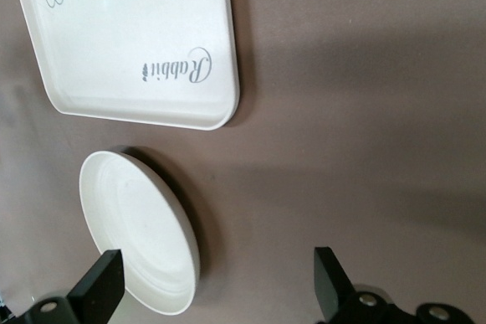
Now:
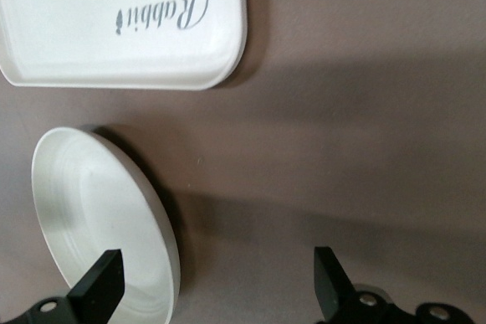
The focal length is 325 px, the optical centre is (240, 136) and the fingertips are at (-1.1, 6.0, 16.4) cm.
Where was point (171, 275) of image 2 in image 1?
[192, 263]
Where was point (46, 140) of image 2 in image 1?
[90, 160]
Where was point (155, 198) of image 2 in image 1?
[178, 205]
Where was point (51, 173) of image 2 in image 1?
[94, 184]
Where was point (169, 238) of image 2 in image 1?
[189, 235]
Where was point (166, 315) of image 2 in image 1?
[190, 294]
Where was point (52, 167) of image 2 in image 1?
[95, 179]
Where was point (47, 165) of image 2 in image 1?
[91, 178]
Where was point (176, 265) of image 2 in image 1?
[196, 255]
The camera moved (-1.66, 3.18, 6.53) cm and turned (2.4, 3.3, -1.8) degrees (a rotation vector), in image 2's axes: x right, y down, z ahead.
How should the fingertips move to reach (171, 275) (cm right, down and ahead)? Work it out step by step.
Match in image 1: (192, 263)
Lens distortion: small
Without the rotation = (192, 263) rotated by (-2.4, -3.3, 1.8) degrees = (167, 279)
Shift in x = 167 - 171 = -4 px, too small to triangulate
Depth ≈ 22.6 cm
Right of the camera = (x - centre x) × depth / focal length = (171 - 240) × 22.6 / 325 = -4.8 cm
Down from the camera = (y - centre y) × depth / focal length = (275 - 136) × 22.6 / 325 = 9.7 cm
From the fingertips = (right, down, depth) - fingertips = (-4.8, 9.7, 22.6) - (-1.1, 6.0, 16.4) = (-3.7, 3.7, 6.2) cm
Between the fingers? no
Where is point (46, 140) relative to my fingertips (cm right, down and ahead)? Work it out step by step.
Match in image 1: (90, 160)
Lens distortion: small
Without the rotation = (90, 160) rotated by (-2.4, -3.3, 1.8) degrees = (65, 169)
Shift in y = 169 - 140 = 29 px
Pixels from centre = 169 - 136 = 33 px
Depth = (focal length × move down - pixels from centre × move ahead) / shift = (325 × 3.18 - 33 × 6.53) / 29 = (1033.5 - 215.49) / 29 = 818.01 / 29 = 28.2 cm
Right of the camera ≈ -17.1 cm
Down from the camera ≈ 0.4 cm
From the fingertips = (right, down, depth) - fingertips = (-17.1, 0.4, 28.2) - (-1.1, 6.0, 16.4) = (-16.0, -5.6, 11.8) cm
Between the fingers? no
